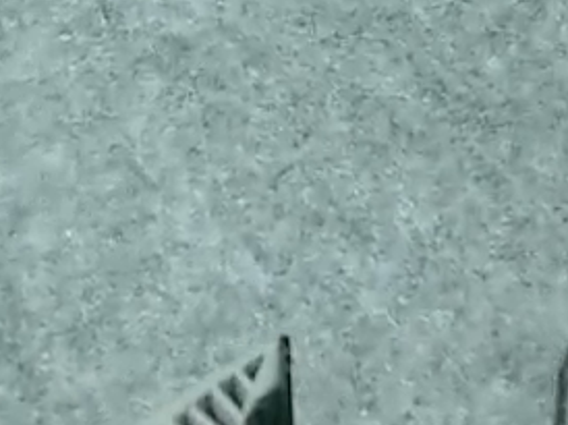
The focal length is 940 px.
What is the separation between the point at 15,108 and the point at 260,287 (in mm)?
66

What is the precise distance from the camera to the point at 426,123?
0.209 m

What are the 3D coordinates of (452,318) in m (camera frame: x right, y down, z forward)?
(0.035, 0.022, 0.191)

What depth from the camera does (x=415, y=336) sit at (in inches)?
7.47

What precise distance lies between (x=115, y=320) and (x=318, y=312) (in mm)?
40

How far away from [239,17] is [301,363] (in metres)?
0.082

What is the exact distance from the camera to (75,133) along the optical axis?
0.205 metres

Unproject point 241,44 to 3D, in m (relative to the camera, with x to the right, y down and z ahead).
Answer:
(-0.010, -0.038, 0.216)

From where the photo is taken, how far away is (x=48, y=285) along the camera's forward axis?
0.191 m

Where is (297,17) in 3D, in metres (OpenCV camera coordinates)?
(0.003, -0.045, 0.219)

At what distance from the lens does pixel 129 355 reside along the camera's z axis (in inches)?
7.32

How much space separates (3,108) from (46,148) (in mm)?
13

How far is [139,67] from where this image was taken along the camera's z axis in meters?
0.212

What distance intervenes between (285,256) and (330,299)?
1.3 centimetres

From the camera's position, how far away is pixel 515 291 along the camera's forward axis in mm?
194

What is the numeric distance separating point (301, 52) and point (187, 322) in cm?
6.8

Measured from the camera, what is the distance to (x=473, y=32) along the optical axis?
21.9 centimetres

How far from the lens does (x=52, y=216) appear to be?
0.197 metres
